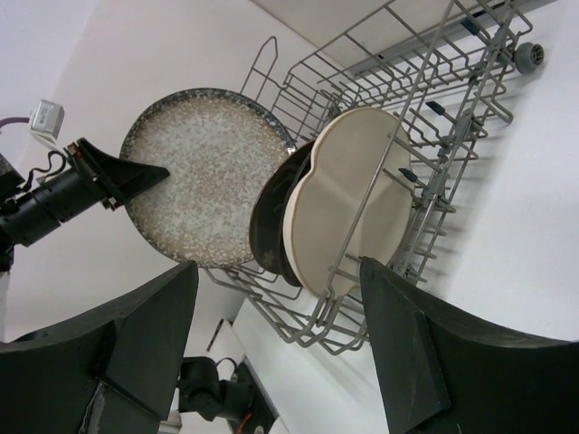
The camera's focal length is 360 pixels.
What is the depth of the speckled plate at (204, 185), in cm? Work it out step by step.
Real size ≈ 26.7 cm
Edge pixels: (166, 256), (228, 90)
Apparent size = √((228 − 166)² + (256 − 90)²) = 177 px
Depth = focal length × real size / apparent size = 360 × 26.7 / 177 = 54.3 cm
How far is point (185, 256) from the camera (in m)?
0.517
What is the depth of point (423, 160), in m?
0.372
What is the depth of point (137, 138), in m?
0.510
